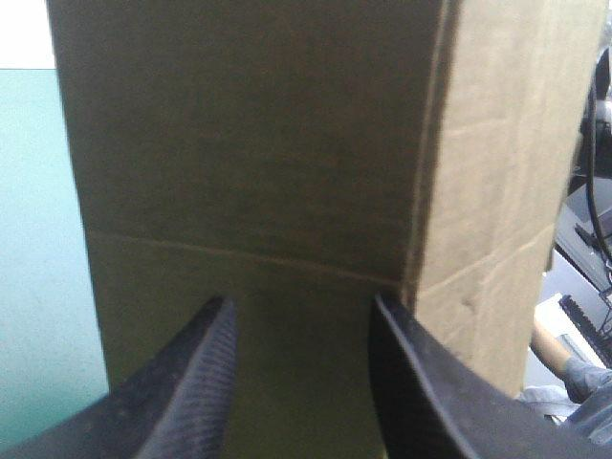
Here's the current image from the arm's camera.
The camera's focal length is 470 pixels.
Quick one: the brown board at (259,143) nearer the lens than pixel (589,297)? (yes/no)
Yes
